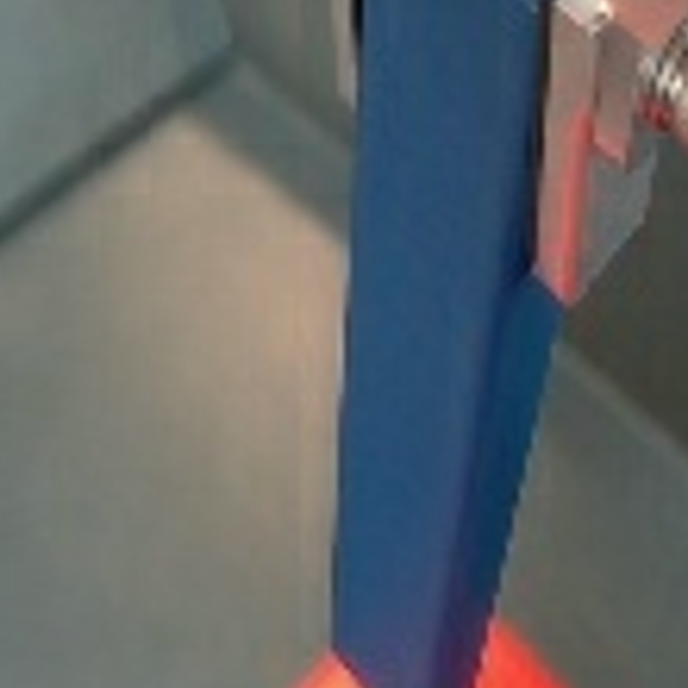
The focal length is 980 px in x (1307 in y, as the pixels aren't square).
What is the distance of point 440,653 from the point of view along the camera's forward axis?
0.641 feet

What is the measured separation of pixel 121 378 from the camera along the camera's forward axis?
43.8 cm

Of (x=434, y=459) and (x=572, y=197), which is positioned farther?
(x=434, y=459)

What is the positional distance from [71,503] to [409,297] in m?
0.285

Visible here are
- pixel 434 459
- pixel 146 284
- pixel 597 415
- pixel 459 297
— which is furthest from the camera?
pixel 146 284

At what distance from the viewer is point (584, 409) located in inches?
16.33

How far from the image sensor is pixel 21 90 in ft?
1.621

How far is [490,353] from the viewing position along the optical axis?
147 mm

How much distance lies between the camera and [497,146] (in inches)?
5.04

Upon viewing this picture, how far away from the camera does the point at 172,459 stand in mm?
415

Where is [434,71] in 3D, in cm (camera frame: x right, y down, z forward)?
(1.2, -2.8, 13.1)

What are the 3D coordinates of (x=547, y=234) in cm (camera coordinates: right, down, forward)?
(2.8, -1.1, 13.1)

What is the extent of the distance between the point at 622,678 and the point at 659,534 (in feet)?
0.170

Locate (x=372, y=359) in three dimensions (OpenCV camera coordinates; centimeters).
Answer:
(0.5, 0.2, 16.9)

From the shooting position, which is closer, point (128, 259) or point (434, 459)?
point (434, 459)

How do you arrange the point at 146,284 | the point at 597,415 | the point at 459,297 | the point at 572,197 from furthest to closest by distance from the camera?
the point at 146,284 > the point at 597,415 > the point at 459,297 > the point at 572,197

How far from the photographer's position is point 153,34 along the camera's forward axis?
0.525 metres

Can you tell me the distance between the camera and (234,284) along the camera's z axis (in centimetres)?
46.3

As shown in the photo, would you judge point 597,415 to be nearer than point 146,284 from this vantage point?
Yes

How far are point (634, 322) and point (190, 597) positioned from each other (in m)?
0.197

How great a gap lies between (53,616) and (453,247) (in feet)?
0.934

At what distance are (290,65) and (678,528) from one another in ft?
0.875
